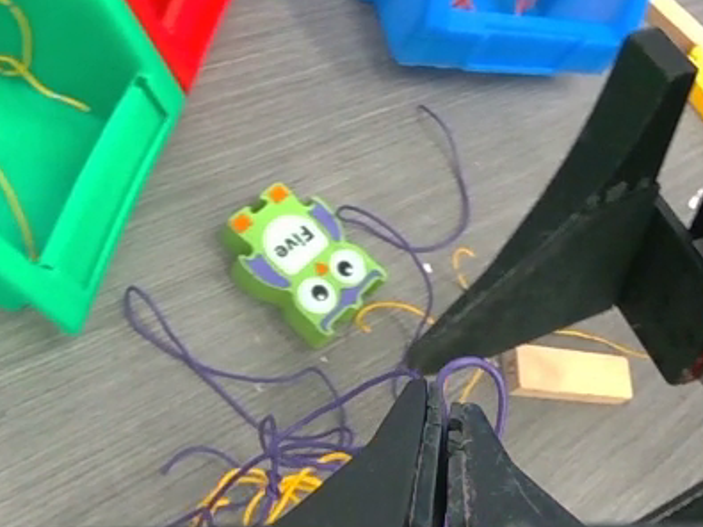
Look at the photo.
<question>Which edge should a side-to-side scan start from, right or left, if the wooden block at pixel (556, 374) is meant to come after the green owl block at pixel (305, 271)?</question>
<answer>Left</answer>
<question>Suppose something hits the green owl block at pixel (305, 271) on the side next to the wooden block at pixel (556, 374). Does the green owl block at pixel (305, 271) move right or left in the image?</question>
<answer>Left</answer>
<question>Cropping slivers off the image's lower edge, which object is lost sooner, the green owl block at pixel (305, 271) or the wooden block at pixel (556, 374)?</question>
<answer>The wooden block</answer>
